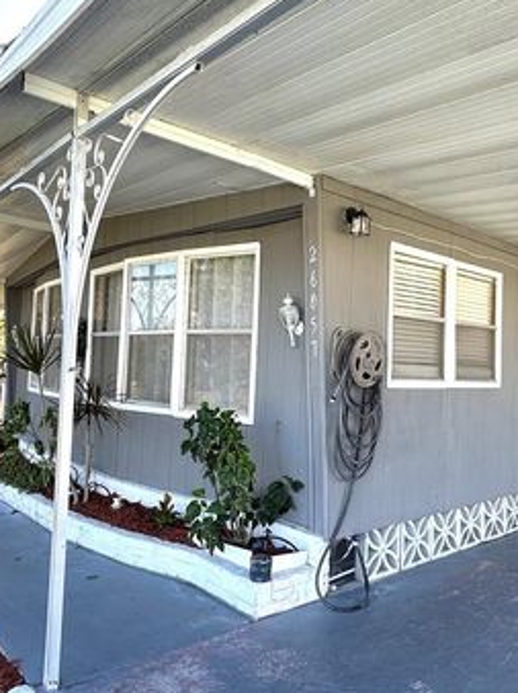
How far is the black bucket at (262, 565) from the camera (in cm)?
375.6
